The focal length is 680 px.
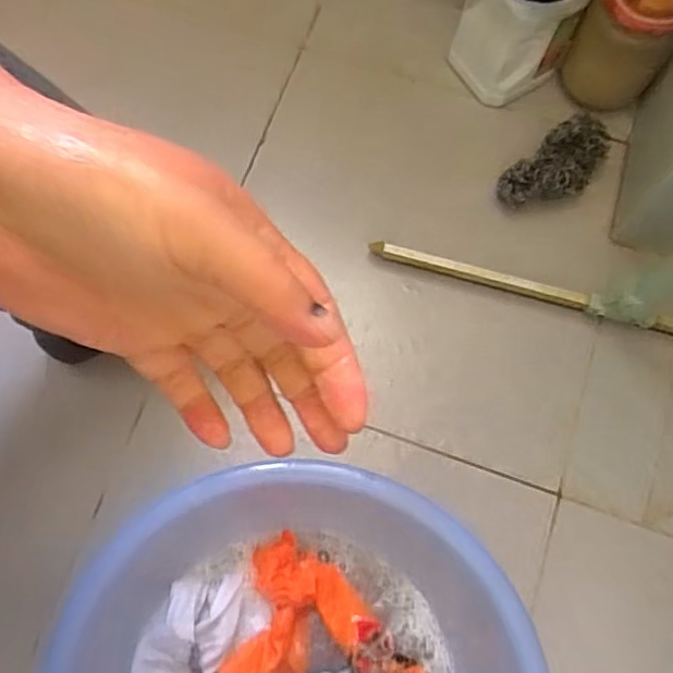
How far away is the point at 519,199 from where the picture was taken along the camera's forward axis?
2.367 feet

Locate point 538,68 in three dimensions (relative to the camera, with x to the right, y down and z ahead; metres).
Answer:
(0.221, -0.295, 0.757)

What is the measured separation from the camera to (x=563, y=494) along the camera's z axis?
64.7 centimetres

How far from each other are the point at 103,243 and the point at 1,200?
29mm

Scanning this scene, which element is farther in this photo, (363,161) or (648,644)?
(363,161)

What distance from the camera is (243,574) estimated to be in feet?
1.914

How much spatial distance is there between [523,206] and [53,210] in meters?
0.622

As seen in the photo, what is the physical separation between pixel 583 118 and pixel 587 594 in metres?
0.473

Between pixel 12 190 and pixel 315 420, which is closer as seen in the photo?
pixel 12 190

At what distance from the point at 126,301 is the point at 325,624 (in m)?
0.445

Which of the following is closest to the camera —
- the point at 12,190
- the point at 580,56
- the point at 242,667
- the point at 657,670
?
the point at 12,190

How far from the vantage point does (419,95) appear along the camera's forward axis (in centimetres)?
79.4

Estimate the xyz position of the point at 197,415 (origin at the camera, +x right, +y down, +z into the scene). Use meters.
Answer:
(-0.053, 0.030, 0.256)

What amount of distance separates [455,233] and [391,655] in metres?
0.413

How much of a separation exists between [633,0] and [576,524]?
49.3 cm

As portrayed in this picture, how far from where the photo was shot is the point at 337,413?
0.769 ft

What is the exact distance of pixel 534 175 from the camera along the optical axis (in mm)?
712

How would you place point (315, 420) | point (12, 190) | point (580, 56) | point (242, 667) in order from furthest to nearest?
1. point (580, 56)
2. point (242, 667)
3. point (315, 420)
4. point (12, 190)

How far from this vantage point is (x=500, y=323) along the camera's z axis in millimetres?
702

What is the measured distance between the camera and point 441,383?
0.679m

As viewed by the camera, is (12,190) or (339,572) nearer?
(12,190)

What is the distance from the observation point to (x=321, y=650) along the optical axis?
57.2cm

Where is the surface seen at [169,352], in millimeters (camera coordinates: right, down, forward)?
(-64, 6, 253)
